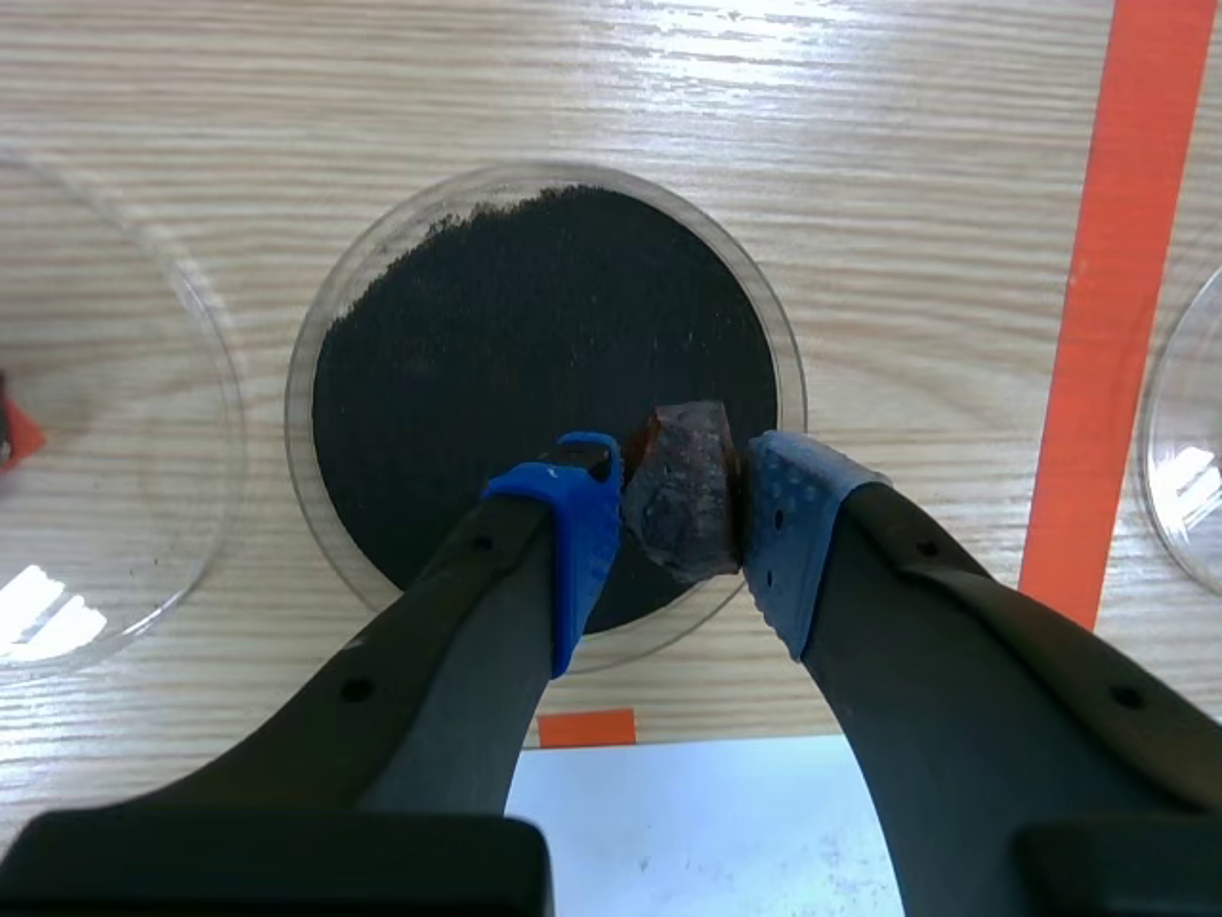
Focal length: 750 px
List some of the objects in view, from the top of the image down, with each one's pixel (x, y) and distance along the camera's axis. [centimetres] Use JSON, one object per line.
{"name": "red tape strip", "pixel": [1152, 73], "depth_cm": 14.1}
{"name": "clear petri dish", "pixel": [411, 222], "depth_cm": 13.2}
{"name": "petri dish with black powder", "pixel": [491, 316], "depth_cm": 13.6}
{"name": "clear petri dish", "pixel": [119, 362], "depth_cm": 13.2}
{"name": "red tape strip", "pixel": [615, 726], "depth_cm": 15.9}

